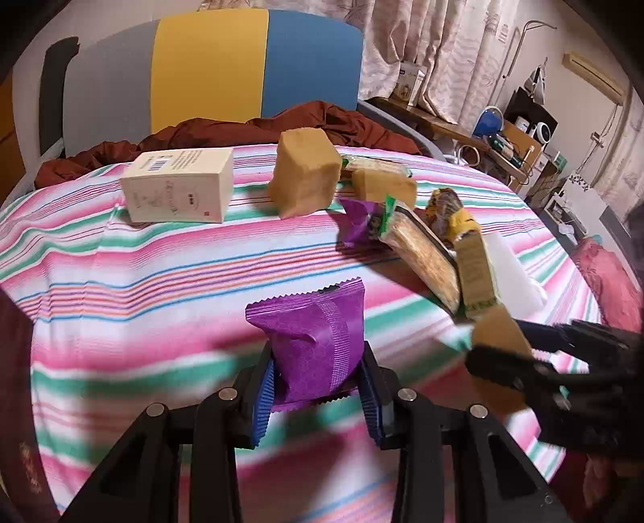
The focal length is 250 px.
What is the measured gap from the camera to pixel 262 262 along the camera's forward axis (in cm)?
18.5

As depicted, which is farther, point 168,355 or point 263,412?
point 168,355

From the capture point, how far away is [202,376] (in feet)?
0.406

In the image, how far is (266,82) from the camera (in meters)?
0.605

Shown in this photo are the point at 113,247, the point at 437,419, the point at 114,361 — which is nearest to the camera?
the point at 437,419

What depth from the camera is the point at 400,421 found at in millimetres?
68

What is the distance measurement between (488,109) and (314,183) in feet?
6.480

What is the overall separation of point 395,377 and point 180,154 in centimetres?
23.0

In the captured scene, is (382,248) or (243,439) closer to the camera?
(243,439)

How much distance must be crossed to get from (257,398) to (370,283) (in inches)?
5.52

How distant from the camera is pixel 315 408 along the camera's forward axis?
0.125 metres

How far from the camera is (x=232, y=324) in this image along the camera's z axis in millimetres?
149

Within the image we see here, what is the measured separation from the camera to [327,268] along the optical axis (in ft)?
0.640

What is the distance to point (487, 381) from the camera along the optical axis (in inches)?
4.45

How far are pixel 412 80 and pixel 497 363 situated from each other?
1.266 metres

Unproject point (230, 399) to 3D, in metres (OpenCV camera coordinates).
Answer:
(-0.029, 0.040, 0.073)

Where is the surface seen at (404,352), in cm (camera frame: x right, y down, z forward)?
(6.1, 5.0, 16.0)

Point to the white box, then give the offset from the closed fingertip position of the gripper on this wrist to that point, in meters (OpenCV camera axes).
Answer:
(181, 187), offset (-0.107, -0.109, 0.036)

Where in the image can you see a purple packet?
(312, 342)
